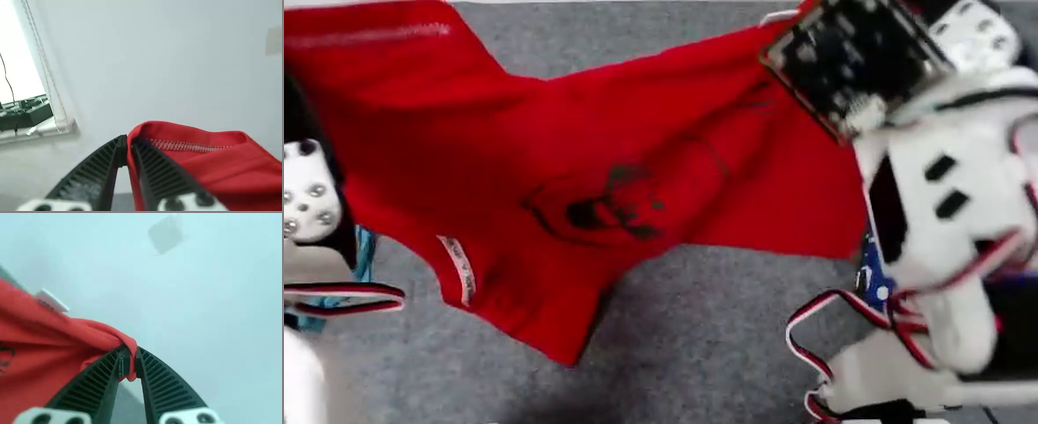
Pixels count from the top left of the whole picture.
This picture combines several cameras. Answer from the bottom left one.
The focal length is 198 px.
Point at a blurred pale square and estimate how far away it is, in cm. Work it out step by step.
Position in the image: (168, 232)
Edges: (159, 222), (174, 246)
Span in pixels = sqrt((174 - 159)^2 + (246 - 222)^2) = 28 px
Physical span ≈ 6.1 cm
Distance from the camera = focal length * physical span / span in pixels = 198 * 6.1 / 28 = 43.1 cm
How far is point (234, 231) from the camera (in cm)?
39.9
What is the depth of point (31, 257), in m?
0.497
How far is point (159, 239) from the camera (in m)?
0.430
